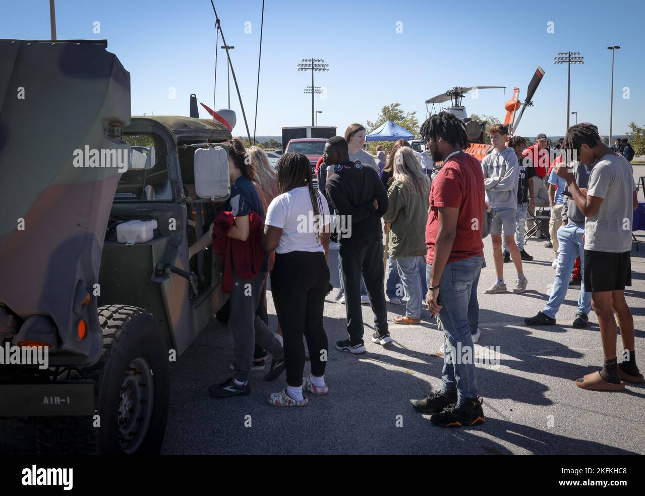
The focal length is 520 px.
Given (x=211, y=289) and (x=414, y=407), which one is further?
(x=211, y=289)

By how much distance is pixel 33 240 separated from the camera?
2.31 m

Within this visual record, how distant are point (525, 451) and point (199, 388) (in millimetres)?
2566

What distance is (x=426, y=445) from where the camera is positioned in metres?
3.45

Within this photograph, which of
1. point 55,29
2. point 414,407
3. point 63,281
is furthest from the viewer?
point 55,29

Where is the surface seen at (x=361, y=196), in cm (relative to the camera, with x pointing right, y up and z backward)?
(37, 49, -495)

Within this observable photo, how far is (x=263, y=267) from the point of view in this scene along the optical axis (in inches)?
168

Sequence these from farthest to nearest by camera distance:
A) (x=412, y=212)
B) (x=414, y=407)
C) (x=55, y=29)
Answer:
(x=55, y=29) → (x=412, y=212) → (x=414, y=407)

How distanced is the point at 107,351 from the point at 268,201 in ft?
7.76

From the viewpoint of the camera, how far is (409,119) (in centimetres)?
4507

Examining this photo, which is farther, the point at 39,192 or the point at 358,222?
the point at 358,222

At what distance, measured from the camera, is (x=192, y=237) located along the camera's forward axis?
4715mm

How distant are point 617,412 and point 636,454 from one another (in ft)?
1.94

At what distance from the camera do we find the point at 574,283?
7351 millimetres

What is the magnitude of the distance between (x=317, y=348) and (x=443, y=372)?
0.98m

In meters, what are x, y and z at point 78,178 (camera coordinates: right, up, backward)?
(-1.13, 0.32, -2.42)

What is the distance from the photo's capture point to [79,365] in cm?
242

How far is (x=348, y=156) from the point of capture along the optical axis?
16.6ft

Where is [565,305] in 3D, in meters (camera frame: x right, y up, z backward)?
(3.07, -0.72, -6.59)

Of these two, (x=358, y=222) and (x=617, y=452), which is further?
(x=358, y=222)

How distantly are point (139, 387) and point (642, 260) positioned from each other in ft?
29.0

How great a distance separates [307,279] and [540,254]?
7166mm

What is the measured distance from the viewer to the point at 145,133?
4.05 m
